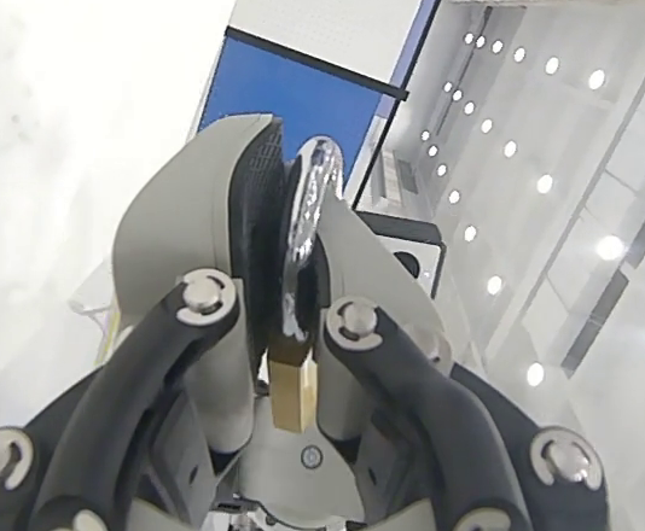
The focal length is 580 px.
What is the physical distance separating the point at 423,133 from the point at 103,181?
13228mm

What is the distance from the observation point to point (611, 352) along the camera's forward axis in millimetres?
9033

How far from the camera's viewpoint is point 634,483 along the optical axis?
812.6 centimetres

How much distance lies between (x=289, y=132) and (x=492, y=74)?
10.644m

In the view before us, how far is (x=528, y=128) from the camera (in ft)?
38.799

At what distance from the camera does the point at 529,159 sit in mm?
11600

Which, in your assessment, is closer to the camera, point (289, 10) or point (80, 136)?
point (80, 136)

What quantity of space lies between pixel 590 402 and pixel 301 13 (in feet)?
27.117

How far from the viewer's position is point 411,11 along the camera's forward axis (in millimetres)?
2808

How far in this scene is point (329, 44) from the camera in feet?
9.608

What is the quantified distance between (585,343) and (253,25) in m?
8.574

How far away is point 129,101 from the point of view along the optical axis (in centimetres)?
40.5

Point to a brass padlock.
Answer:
[291,390]

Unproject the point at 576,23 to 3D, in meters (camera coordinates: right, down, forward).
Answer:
(5.172, -4.863, 11.270)

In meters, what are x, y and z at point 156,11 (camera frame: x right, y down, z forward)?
(-0.115, -0.174, 0.373)

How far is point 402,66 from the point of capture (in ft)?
9.662
